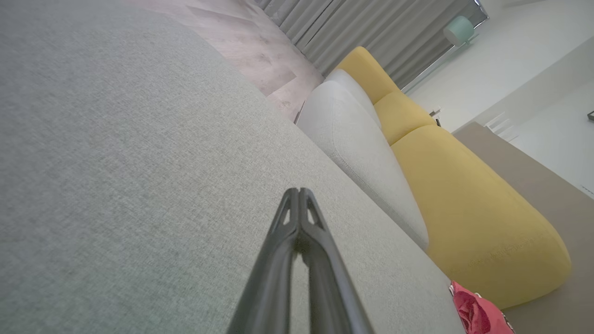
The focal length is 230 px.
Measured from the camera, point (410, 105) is 195.6 centimeters away.
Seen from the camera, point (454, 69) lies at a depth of 250.7 centimeters.
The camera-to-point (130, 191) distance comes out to 14.2 centimeters.
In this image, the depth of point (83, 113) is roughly 14.9 centimeters.
